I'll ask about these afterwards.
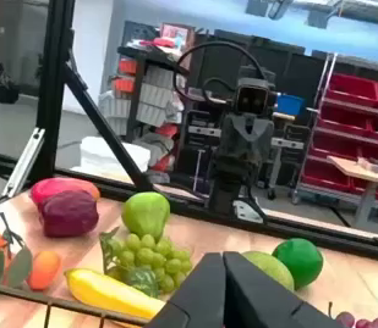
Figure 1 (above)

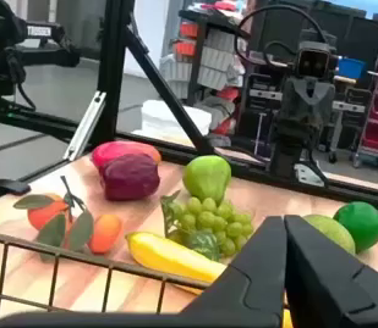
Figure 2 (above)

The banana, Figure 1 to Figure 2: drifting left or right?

right

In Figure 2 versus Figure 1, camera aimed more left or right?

left

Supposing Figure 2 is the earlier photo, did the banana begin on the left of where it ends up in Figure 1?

no

